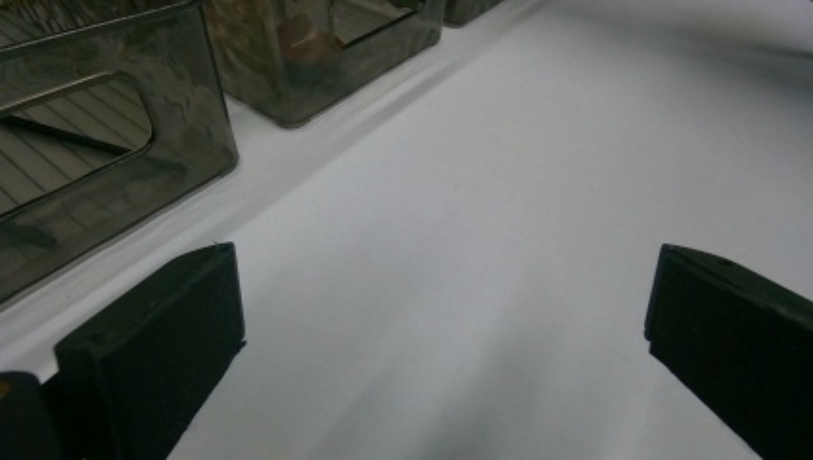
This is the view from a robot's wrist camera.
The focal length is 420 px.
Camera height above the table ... 14.2 cm
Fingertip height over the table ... 5.1 cm
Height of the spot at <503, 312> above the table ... 0.0 cm
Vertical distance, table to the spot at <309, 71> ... 2.9 cm
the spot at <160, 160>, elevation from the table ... 2.4 cm
